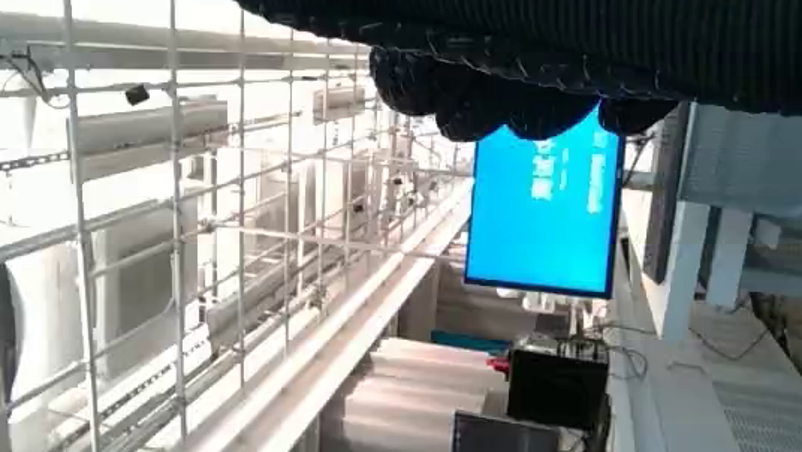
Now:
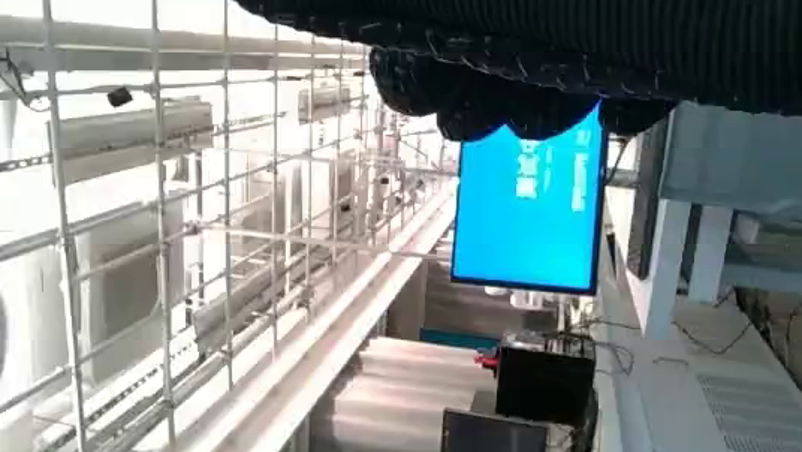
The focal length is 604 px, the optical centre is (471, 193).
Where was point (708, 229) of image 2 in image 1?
[727, 233]
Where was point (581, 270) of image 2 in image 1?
[596, 272]
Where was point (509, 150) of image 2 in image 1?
[525, 151]
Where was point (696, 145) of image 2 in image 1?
[717, 147]
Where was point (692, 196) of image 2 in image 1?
[711, 199]
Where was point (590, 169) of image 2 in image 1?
[606, 171]
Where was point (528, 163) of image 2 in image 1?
[544, 164]
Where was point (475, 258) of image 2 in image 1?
[488, 259]
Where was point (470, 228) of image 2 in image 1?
[484, 229]
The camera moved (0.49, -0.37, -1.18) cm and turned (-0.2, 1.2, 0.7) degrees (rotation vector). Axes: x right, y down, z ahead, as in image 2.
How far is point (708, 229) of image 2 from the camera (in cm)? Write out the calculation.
Same point in image 1: (727, 233)
Lens distortion: small
Without the rotation = (727, 233) rotated by (0.2, -1.2, -0.7) degrees = (713, 228)
Shift in x = 713 - 708 = 5 px, too small to triangulate
Estimated depth: about 117.7 cm
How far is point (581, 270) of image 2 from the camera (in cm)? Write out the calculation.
Same point in image 1: (596, 272)
Lens distortion: small
Without the rotation = (596, 272) rotated by (0.2, -1.2, -0.7) degrees = (584, 268)
Shift in x = 584 - 581 = 3 px, too small to triangulate
Estimated depth: about 136.1 cm
